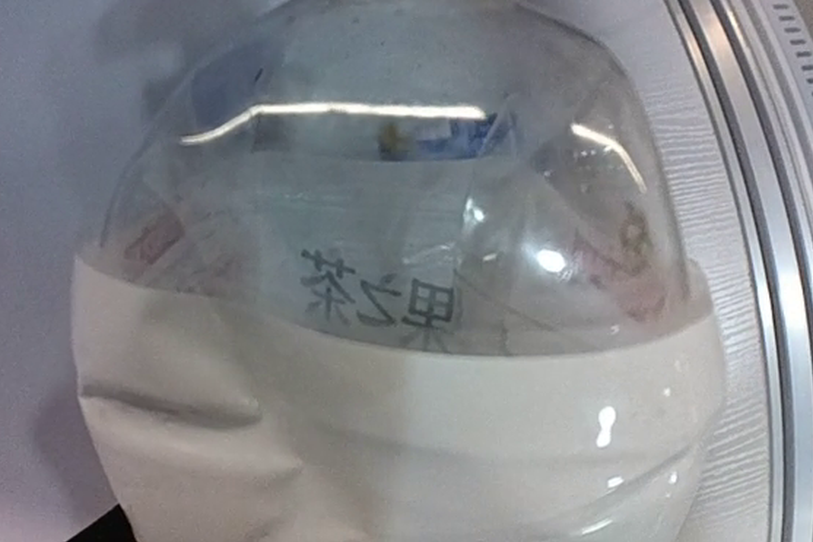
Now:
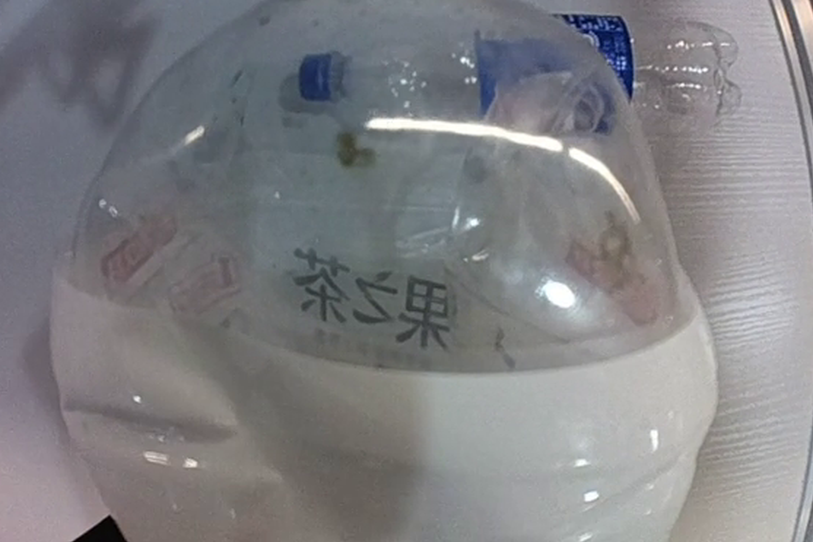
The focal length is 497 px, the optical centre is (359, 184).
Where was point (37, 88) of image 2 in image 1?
[11, 203]
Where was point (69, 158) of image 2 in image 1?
[46, 270]
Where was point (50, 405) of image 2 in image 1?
[50, 495]
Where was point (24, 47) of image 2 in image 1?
out of view
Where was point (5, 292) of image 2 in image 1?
out of view
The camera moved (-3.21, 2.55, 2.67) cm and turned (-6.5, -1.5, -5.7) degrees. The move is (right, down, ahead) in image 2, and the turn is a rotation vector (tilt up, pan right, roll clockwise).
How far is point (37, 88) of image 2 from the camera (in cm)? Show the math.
In image 1: (11, 203)
Lens distortion: too large to triangulate
Depth by eye ≈ 36.3 cm
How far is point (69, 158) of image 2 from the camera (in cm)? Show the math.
In image 1: (46, 270)
Lens distortion: too large to triangulate
Depth by eye ≈ 33.8 cm
